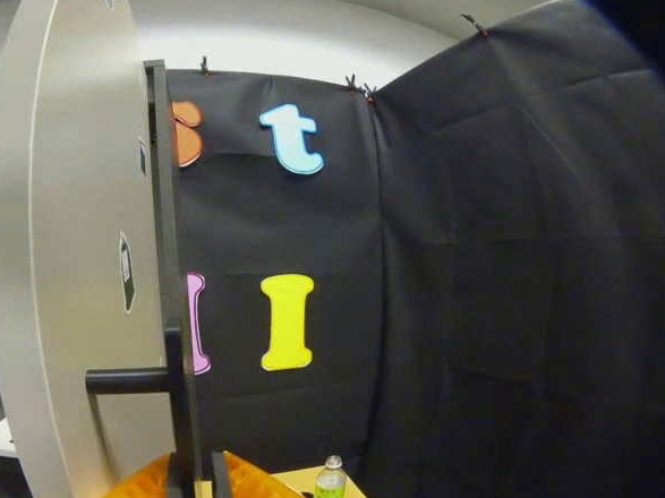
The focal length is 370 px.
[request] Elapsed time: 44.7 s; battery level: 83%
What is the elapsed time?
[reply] 44.7 s
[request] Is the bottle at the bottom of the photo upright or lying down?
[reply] Upright
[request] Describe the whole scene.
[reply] A tall, pale metallic panel with a black handle stands on the left, in front of black sheeting hung with clips. Colourful cut-out letters are fixed to the sheeting, including a blue one and a yellow one. Orange gripper fingers and a clear bottle with a pale cap show at the bottom.
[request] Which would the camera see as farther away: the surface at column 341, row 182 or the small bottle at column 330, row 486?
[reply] Farther: the surface at column 341, row 182
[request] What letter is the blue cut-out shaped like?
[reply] A lowercase t
